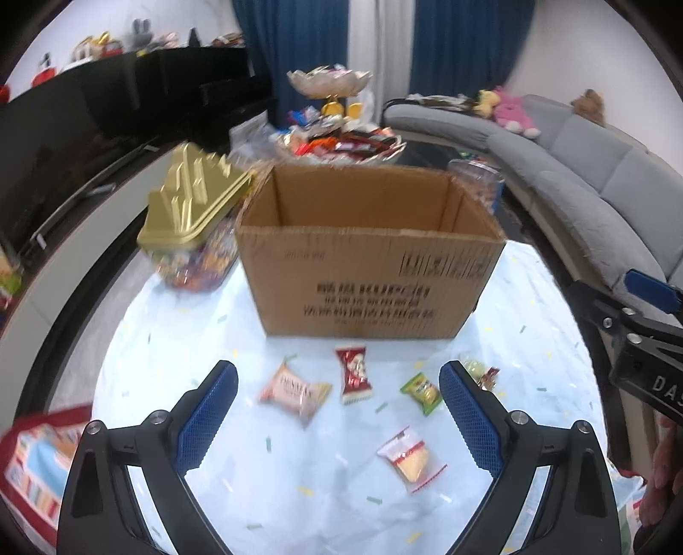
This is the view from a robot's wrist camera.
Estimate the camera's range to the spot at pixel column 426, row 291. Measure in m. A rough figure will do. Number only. 0.23
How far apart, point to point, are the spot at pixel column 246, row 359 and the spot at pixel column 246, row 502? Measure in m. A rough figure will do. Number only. 0.16
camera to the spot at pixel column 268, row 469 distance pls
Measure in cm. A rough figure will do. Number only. 20
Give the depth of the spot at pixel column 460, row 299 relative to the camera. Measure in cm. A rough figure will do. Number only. 24
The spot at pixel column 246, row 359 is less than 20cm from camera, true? nope
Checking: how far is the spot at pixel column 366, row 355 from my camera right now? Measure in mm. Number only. 289
